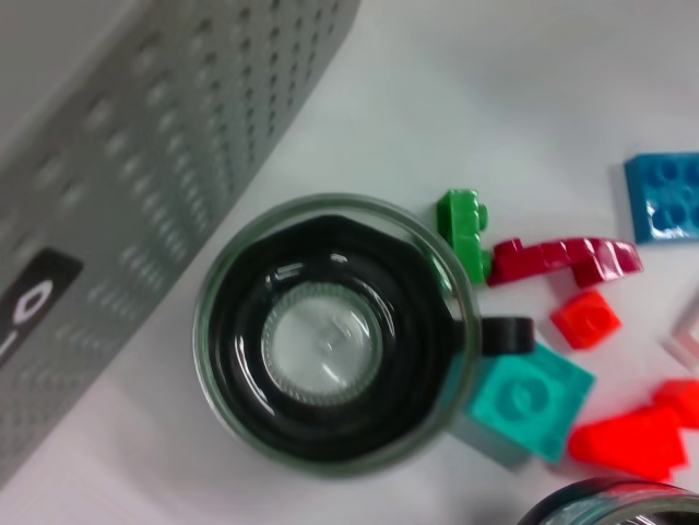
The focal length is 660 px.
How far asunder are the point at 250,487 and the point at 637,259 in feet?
0.481

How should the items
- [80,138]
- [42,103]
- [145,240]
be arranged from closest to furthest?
[42,103] < [80,138] < [145,240]

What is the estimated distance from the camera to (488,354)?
0.634 ft

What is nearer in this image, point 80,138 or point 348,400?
point 80,138

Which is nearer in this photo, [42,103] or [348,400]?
[42,103]

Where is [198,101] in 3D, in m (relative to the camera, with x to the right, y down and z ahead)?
(-0.026, -0.029, 0.119)

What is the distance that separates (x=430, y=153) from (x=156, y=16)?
0.157 meters

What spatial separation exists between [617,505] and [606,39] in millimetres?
165

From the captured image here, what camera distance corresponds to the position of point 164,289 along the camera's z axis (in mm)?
197

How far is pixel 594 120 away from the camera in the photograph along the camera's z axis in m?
0.241

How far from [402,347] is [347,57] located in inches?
4.01

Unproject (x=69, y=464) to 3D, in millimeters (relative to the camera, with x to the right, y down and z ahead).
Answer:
(-82, 59, 203)

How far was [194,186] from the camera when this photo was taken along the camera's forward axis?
0.155 metres

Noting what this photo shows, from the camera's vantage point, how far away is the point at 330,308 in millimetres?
217

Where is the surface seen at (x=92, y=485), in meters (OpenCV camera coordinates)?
(-0.075, 0.066, 0.203)

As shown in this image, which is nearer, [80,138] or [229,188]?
[80,138]

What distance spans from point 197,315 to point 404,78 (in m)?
0.117

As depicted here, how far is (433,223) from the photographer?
0.227 m

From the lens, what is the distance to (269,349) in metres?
0.212

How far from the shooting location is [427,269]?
0.615 feet

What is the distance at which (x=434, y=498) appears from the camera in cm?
21.5

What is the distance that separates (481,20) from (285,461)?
16.8 centimetres

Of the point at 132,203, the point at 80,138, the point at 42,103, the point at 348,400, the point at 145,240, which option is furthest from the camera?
the point at 348,400
